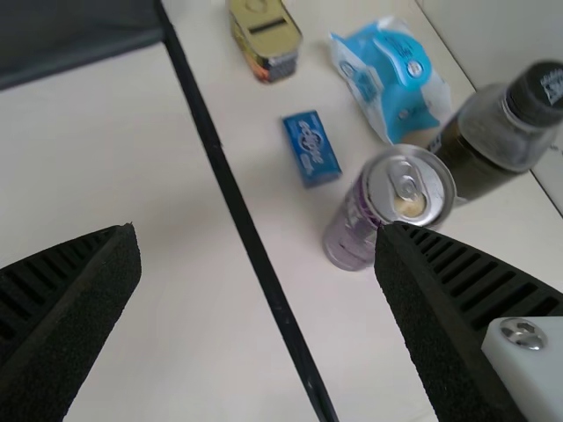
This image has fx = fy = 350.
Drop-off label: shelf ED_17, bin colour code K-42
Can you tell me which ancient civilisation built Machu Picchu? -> Machu Picchu was built by the Inca.
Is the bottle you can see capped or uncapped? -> The bottle is capped.
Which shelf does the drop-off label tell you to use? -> The label says to use shelf ED_17.
Give the depth of the point at <249, 268> relative to the camera. (in centimeters) -> 33.6 cm
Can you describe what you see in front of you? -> I'm looking down at a pale tabletop with a purple and silver drink can, a dark bottle with a black cap, a small blue packet, a blue and white plastic bag and a yellowish tin. A long black strip runs across the surface, and my two dark, ridged gripper fingers show at the lower edges.
Farther one, the point at <262, 316> or the dark bottle @ <493, 133>? -> the point at <262, 316>
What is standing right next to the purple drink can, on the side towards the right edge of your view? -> A dark bottle with a black cap is standing right next to it.
Give me the range from the camera to the can @ <354, 225>. (in centimeters) -> 23.7 cm
